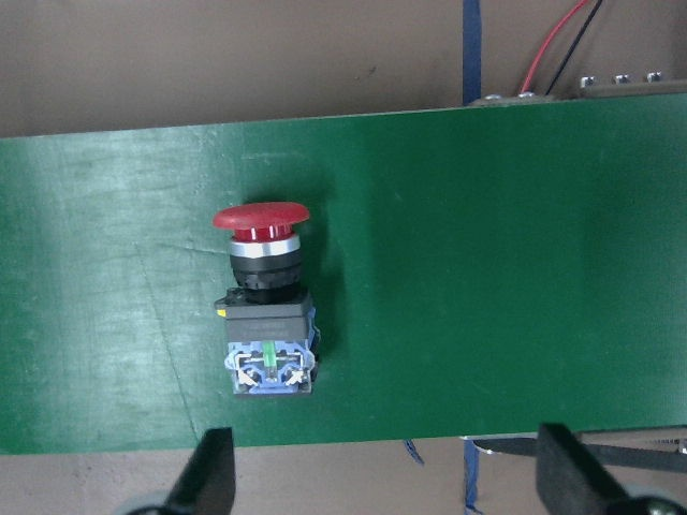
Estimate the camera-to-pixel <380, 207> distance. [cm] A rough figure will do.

22

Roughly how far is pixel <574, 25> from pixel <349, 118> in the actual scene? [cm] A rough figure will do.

15

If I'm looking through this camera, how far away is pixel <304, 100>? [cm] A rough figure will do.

28

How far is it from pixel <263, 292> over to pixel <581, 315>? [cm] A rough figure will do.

14

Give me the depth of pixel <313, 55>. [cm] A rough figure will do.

28

